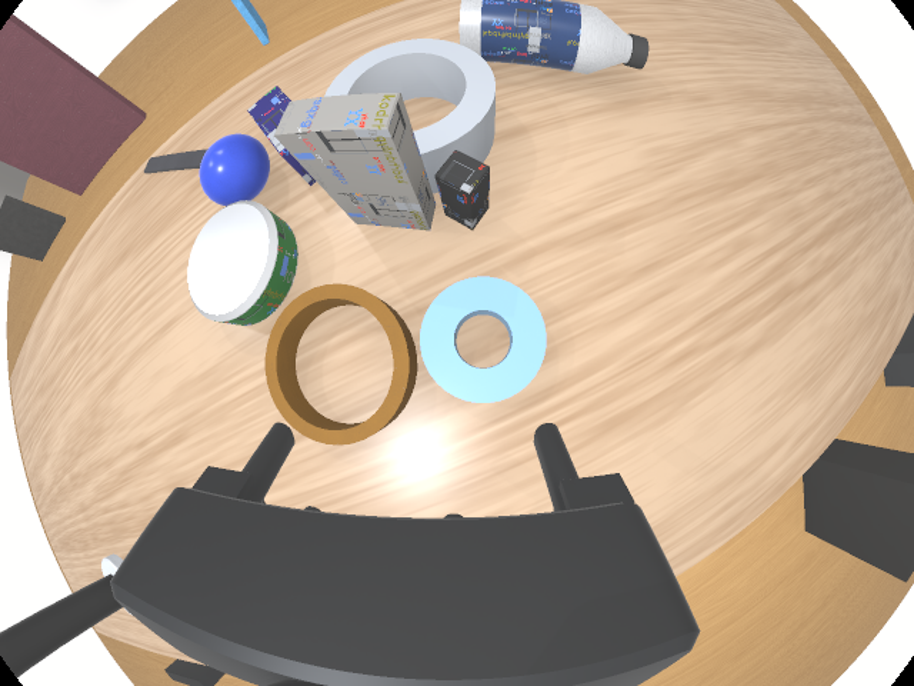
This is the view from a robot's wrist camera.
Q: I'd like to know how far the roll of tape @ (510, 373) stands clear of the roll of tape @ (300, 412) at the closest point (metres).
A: 0.006
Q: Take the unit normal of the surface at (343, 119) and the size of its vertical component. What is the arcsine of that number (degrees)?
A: 89
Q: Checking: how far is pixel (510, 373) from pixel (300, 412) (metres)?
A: 0.127
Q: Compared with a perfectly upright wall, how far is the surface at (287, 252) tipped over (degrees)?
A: 0
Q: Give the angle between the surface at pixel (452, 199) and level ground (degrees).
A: 90
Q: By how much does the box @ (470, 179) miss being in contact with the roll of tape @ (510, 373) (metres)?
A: 0.035
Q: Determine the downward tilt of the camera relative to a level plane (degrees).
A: 85
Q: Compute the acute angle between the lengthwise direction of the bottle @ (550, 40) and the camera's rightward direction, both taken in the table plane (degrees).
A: 7
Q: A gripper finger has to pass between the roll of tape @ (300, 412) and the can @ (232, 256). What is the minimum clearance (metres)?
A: 0.016
